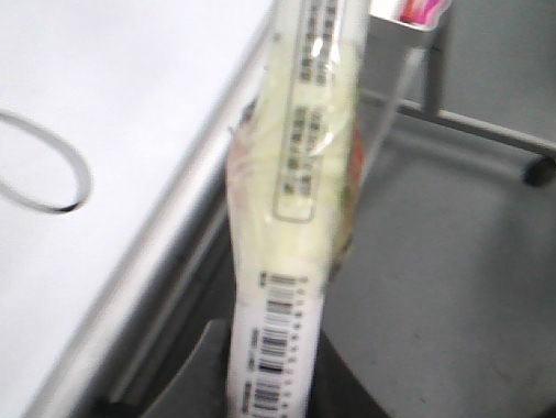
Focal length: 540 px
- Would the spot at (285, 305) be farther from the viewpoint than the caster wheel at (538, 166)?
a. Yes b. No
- b.
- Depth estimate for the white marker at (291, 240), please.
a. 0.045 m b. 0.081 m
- b.
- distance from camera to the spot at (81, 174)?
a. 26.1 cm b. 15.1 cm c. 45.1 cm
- a.
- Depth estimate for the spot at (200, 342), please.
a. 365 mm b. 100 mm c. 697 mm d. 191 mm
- b.
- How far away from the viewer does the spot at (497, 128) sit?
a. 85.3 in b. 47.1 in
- b.
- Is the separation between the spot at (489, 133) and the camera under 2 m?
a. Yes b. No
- a.
